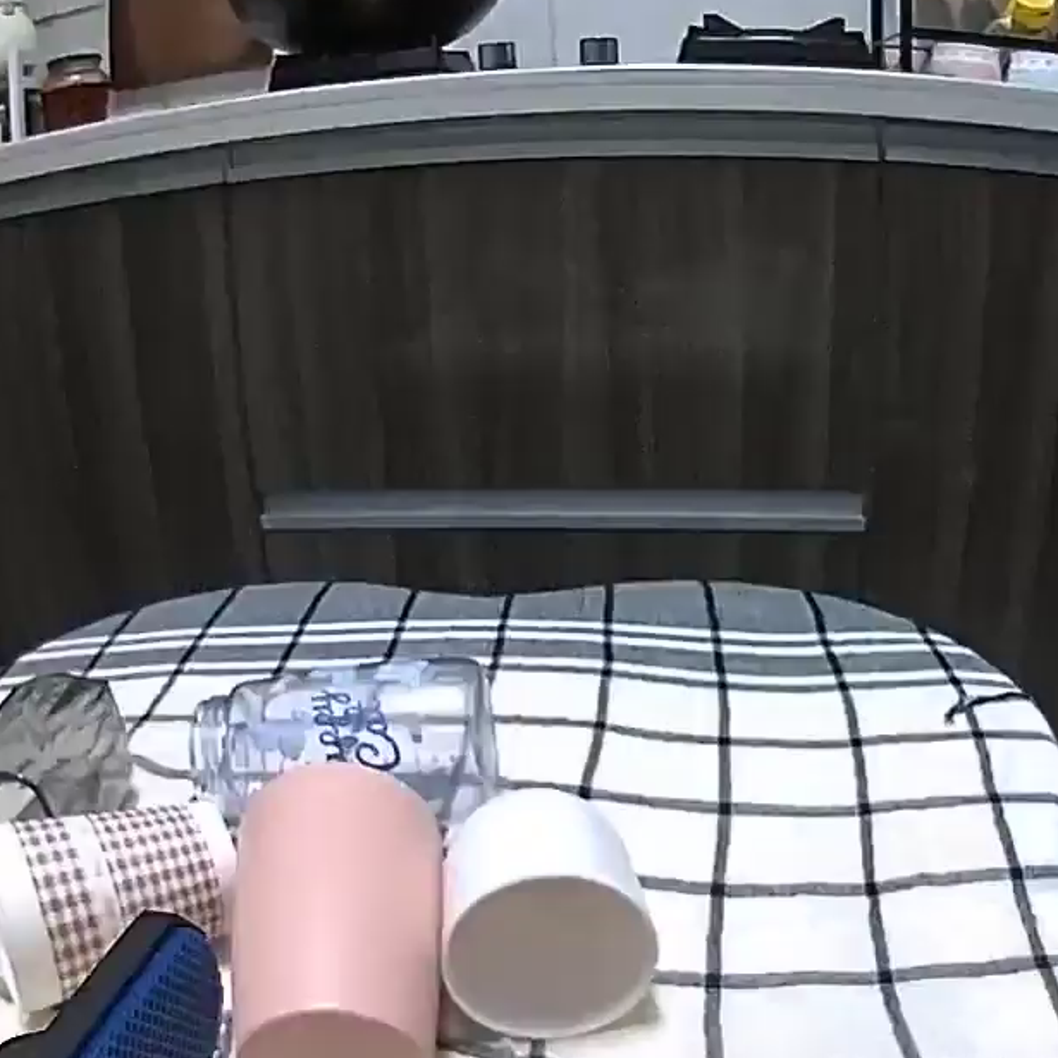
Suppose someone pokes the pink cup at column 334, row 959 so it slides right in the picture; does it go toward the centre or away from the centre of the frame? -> toward the centre
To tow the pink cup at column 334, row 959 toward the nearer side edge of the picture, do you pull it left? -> yes
